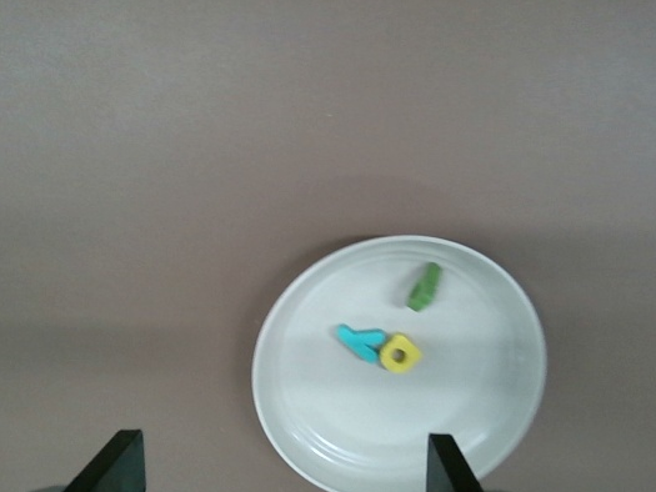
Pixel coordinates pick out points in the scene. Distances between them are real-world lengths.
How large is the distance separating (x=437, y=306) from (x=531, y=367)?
7.7 cm

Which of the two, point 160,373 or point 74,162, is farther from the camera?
point 160,373

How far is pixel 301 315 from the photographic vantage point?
1.079 feet

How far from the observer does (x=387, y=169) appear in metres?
0.321

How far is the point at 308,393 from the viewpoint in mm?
343

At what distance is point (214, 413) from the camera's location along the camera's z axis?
351 millimetres

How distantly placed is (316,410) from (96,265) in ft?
0.606

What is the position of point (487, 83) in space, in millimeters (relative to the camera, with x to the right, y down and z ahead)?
(102, -103, 312)

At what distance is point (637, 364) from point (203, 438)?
1.077 ft

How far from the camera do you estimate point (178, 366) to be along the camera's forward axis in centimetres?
34.3

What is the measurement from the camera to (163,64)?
30.4 cm

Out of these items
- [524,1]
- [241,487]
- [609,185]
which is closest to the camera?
[524,1]

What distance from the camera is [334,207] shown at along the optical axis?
324mm

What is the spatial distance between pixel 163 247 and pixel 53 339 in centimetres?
10.6

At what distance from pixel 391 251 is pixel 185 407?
0.622 feet

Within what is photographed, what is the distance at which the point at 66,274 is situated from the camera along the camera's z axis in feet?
1.074

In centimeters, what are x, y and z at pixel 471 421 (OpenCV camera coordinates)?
(10.5, 12.9, 34.9)

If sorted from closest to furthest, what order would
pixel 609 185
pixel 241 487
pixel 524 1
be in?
pixel 524 1
pixel 609 185
pixel 241 487

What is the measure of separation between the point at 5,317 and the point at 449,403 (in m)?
0.323

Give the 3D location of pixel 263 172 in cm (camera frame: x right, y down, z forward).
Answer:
(-4.3, -4.8, 31.9)

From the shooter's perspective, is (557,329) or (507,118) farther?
(557,329)

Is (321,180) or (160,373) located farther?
(160,373)

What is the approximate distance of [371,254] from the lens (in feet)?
1.043
